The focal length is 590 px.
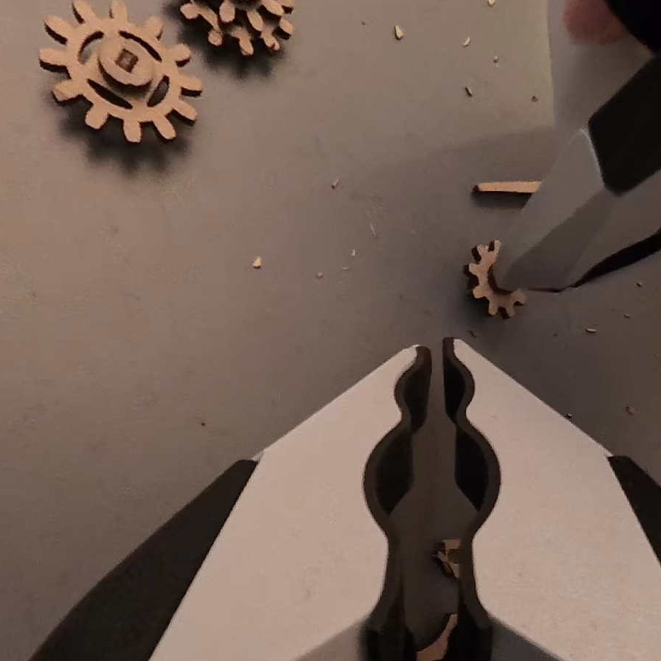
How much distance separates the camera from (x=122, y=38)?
0.138 meters

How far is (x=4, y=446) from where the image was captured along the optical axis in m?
0.126

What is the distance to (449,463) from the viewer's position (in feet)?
0.524

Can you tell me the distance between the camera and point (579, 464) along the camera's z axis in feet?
0.282

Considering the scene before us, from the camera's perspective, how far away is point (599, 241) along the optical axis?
11.4 cm

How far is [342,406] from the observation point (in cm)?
10.9

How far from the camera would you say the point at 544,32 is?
0.670 ft

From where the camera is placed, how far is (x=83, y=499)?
0.128m

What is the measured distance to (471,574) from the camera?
7.0 centimetres

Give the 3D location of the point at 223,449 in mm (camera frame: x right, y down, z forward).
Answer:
(-22, 29, 139)

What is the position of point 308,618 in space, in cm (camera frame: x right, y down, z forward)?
(-0.2, 3.5, 6.9)
